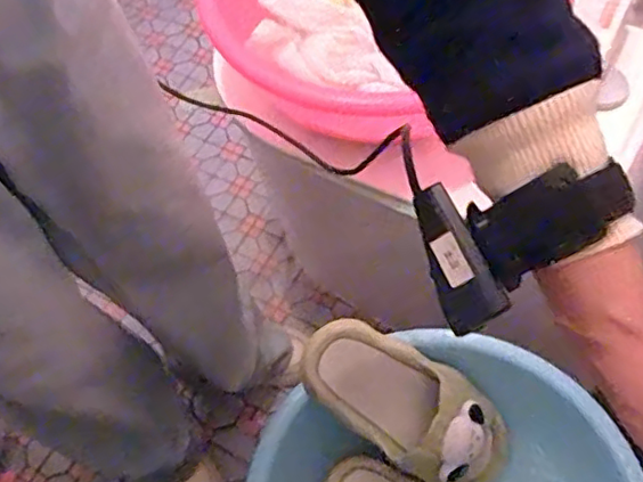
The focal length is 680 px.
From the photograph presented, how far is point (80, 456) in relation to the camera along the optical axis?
761 mm

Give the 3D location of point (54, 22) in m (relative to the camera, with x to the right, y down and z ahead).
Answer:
(-0.188, -0.153, 0.482)

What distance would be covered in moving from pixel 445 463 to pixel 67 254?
0.406m

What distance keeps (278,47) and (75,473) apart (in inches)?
21.05

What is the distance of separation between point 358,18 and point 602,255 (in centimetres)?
59.4

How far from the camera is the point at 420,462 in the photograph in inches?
25.69

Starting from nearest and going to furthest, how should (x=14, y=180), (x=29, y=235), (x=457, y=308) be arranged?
(x=457, y=308) → (x=14, y=180) → (x=29, y=235)

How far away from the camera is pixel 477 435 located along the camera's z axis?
0.609m

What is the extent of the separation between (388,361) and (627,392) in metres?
0.358

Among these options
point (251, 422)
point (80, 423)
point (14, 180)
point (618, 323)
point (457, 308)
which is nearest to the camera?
point (618, 323)

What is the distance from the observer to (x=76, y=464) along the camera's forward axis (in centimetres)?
75.7

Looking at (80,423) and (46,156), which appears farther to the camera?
(80,423)

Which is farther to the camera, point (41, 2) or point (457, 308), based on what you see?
point (41, 2)

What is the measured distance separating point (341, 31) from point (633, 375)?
595 millimetres

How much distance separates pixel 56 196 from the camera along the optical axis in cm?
58.8

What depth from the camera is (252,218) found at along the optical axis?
1.218 m

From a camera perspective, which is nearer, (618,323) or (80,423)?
(618,323)

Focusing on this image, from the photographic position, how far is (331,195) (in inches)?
48.39

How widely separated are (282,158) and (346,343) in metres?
0.678

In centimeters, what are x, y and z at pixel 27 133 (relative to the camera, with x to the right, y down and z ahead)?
(-22.5, -8.1, 52.2)

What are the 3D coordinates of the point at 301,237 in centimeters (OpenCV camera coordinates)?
(-3.6, -0.4, 121.4)

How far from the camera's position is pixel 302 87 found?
0.664 m

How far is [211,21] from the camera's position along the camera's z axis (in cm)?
68.9
